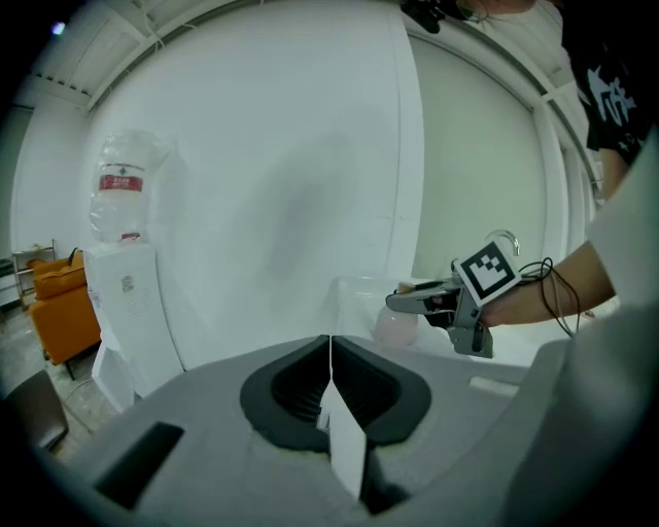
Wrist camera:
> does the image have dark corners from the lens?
Yes, dark fisheye vignetting
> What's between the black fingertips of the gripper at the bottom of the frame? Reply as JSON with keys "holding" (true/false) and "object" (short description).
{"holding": true, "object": "thin flat white piece"}
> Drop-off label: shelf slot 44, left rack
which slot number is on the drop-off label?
Slot 44
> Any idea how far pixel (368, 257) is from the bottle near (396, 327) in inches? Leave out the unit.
10.5
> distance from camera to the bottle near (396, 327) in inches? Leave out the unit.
9.7
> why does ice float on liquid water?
Ice is less dense than liquid water because its molecules spread into an open crystal structure when it freezes.
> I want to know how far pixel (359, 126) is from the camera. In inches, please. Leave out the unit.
16.2
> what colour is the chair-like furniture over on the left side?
Orange
